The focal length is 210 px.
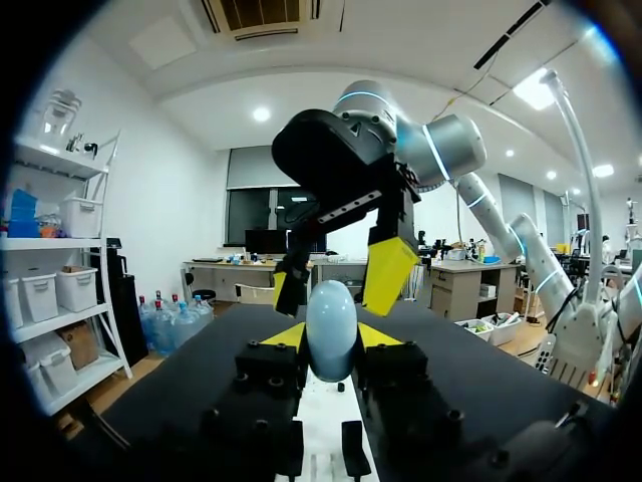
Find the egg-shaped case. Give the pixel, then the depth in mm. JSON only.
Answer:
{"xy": [331, 327], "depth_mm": 91}

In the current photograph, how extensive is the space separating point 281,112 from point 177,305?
2.256 metres

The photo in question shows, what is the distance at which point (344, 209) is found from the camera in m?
0.184

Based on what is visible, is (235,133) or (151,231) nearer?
(151,231)

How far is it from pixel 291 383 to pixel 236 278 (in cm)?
293.4

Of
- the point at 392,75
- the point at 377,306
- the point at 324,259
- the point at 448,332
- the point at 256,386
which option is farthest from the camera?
the point at 324,259

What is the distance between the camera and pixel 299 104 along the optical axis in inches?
74.96

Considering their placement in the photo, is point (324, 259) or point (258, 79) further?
point (324, 259)

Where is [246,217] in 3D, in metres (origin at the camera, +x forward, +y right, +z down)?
(2.976, -1.268, -0.416)

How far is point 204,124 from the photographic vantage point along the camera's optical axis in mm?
1962

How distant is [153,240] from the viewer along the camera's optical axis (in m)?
1.639

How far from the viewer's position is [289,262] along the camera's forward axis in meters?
0.191

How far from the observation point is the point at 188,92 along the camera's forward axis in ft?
4.301

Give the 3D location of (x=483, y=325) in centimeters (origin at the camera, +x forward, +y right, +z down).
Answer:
(131.7, 125.6, 66.6)

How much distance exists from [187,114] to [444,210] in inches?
145.01

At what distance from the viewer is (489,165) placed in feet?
9.091

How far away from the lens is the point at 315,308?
0.096 metres

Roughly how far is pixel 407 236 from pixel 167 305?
1.987 m
